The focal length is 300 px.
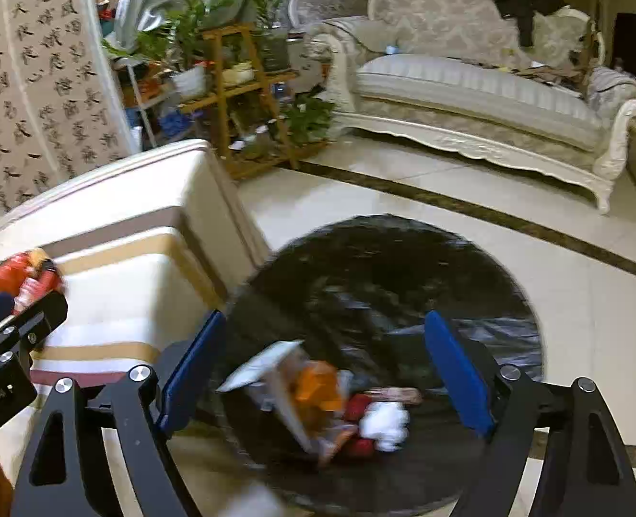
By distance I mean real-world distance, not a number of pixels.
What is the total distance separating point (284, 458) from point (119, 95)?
4.074 feet

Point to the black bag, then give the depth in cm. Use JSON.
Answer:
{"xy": [373, 262], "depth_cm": 32.3}

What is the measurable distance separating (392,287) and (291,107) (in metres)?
1.32

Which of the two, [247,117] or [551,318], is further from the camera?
[247,117]

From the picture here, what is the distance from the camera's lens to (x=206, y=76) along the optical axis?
40.21 inches

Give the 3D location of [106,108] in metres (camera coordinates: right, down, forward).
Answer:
(-0.806, -0.539, 0.790)

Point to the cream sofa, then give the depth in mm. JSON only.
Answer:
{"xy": [469, 89], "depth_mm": 1012}

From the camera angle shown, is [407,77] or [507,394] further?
[407,77]

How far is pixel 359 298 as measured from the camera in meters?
0.31

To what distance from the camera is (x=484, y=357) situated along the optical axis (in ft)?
0.26

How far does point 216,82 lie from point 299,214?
66.6cm

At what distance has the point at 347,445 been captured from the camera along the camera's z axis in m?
0.23

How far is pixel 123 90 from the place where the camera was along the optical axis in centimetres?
97.7

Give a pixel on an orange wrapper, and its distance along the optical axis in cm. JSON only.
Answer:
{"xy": [318, 386], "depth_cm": 23.4}

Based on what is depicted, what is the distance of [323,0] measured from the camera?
227.3cm

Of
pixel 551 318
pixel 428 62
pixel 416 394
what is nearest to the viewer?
pixel 416 394

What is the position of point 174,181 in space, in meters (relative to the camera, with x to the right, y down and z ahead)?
(-0.152, -0.079, 0.279)

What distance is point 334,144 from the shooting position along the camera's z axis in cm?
159.2

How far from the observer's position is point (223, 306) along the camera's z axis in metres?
0.30

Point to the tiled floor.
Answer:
(589, 319)

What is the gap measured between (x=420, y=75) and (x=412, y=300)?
4.072ft
